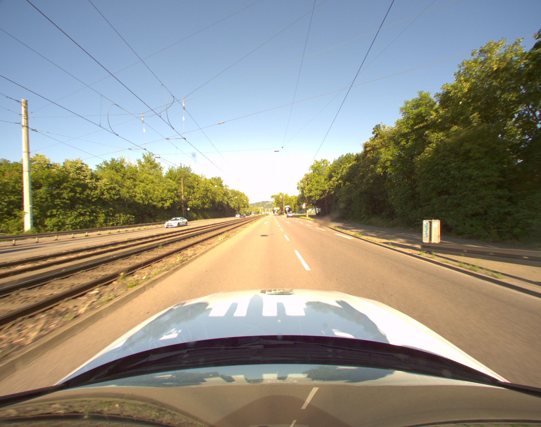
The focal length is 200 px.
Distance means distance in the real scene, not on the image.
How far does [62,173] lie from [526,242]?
3539 centimetres

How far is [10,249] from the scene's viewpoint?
11.3 meters

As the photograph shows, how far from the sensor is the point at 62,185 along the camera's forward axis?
69.2ft

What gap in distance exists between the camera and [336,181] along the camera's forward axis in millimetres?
33901

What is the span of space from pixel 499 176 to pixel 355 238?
6742 mm

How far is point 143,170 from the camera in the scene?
46.0 meters

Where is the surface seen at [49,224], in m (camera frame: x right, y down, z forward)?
(-21.44, 1.13, 19.28)

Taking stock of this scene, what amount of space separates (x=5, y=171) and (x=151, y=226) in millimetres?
14528

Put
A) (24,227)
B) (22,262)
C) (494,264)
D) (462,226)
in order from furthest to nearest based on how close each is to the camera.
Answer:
(24,227), (462,226), (22,262), (494,264)

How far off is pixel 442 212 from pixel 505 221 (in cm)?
269

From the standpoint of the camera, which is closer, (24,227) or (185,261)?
(185,261)

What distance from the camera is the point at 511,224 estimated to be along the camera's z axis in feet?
25.0

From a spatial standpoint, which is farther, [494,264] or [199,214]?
[199,214]

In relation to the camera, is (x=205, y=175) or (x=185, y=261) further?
(x=205, y=175)

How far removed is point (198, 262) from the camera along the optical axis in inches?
239

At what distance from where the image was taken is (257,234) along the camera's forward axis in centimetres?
1450

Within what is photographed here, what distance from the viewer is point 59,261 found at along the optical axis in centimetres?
633

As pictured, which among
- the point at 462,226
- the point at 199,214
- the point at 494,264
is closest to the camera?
the point at 494,264

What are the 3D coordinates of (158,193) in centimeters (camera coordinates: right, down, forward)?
(-2251, -358, 3926)

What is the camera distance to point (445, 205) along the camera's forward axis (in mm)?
10418

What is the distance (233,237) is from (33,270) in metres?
8.34

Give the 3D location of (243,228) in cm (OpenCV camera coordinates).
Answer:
(-284, 148, 1898)

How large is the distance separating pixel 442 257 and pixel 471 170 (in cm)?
527
